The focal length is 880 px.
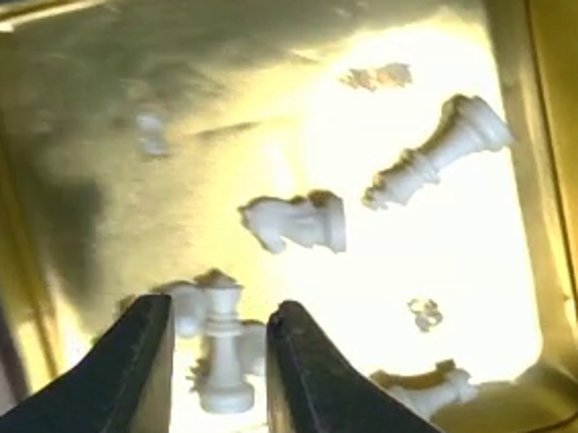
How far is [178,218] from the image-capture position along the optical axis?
0.271 meters

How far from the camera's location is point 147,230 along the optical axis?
10.66 inches

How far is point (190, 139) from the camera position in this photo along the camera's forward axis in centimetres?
26.8

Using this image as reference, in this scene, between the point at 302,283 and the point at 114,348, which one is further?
the point at 302,283

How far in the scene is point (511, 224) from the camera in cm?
28.6

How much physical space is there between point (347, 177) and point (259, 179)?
0.090 ft

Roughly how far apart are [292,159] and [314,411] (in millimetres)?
184

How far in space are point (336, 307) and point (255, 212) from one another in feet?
0.137

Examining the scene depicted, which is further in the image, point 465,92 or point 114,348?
point 465,92

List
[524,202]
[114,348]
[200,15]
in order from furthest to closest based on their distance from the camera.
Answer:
1. [524,202]
2. [200,15]
3. [114,348]

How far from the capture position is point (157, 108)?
0.871ft

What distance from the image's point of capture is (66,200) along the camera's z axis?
10.45 inches

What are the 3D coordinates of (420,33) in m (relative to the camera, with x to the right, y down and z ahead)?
(0.040, -0.056, 0.273)

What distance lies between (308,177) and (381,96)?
0.111 feet

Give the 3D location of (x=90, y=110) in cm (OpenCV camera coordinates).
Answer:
(-6.0, -3.2, 26.3)

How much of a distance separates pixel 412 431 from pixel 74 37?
20.1 centimetres

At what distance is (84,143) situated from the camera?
0.866ft

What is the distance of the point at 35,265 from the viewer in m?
0.266

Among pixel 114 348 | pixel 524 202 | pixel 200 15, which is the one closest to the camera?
pixel 114 348

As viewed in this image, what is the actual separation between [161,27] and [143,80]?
1.7 centimetres

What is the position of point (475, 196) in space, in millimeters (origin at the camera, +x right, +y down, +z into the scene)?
(58, -6, 283)

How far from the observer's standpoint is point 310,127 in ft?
0.895
